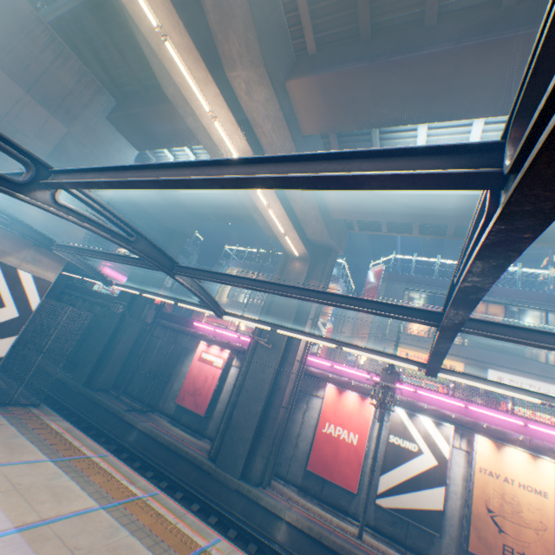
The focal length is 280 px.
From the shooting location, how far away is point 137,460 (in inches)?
579

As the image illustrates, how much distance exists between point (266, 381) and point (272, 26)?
48.7 feet

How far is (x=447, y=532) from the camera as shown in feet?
39.6

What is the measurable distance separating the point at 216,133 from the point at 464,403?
17.0 meters

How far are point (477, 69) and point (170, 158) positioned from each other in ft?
51.9

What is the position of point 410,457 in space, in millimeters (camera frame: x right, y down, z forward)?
(6292, 8506, 13117)

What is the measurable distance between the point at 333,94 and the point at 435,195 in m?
5.94

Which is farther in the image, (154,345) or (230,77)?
(154,345)

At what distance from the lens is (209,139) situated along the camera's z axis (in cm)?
1173

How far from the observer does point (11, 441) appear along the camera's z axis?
9.67 meters

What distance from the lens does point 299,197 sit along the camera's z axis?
13297mm

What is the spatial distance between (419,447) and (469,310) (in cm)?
1271

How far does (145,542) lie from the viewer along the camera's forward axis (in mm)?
7336

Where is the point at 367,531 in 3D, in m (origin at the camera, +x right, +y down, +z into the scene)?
(4.18, 11.83, 12.94)

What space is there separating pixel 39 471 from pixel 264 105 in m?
13.8

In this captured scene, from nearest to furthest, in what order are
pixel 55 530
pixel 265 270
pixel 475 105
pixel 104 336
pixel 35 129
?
pixel 55 530 → pixel 475 105 → pixel 35 129 → pixel 104 336 → pixel 265 270

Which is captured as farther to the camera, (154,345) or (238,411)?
(154,345)

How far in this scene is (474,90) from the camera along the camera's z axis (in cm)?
774

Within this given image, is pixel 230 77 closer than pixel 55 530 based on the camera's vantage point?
No

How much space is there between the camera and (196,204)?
62.8 feet

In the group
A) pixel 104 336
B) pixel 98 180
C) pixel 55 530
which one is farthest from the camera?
pixel 104 336

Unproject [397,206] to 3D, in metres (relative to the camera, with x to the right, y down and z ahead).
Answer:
(5.58, -3.29, 12.90)

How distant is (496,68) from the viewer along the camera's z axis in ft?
23.5
